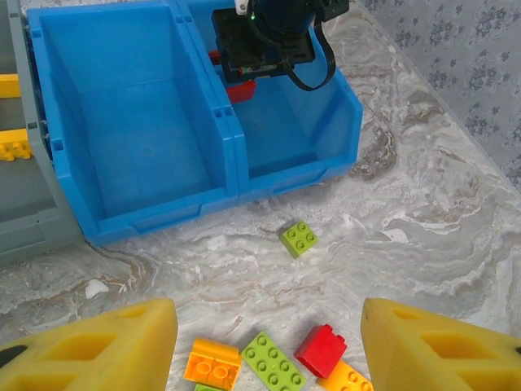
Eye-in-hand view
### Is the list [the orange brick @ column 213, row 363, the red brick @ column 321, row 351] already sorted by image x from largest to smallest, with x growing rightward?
no

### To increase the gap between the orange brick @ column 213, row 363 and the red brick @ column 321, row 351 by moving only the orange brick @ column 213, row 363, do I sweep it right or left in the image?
left

